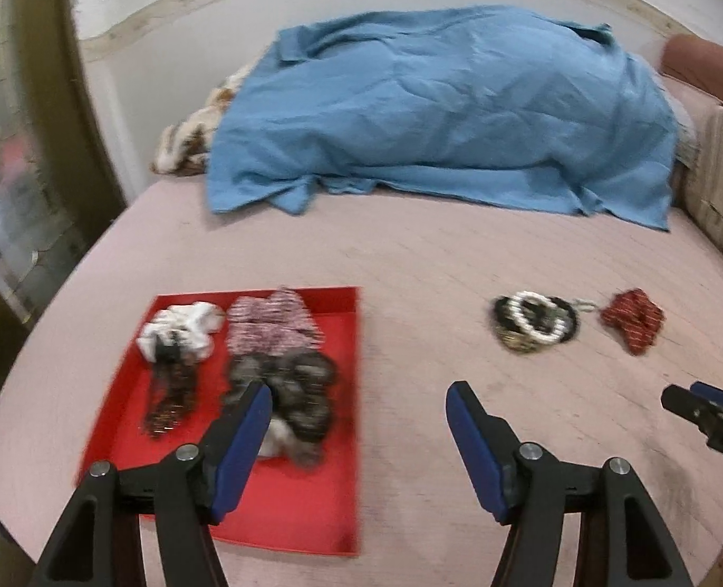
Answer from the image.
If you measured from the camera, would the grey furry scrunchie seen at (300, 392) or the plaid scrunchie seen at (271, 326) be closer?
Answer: the grey furry scrunchie
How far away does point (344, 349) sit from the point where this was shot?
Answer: 29.9 centimeters
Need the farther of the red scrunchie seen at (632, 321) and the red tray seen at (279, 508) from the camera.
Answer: the red scrunchie
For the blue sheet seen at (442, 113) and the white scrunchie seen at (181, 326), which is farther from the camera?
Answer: the blue sheet
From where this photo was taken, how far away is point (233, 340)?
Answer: 28.1 centimeters
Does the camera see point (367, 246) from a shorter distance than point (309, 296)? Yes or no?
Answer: no
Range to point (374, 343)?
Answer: 30.7 centimeters
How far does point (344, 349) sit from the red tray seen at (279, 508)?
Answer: 15.5 centimeters
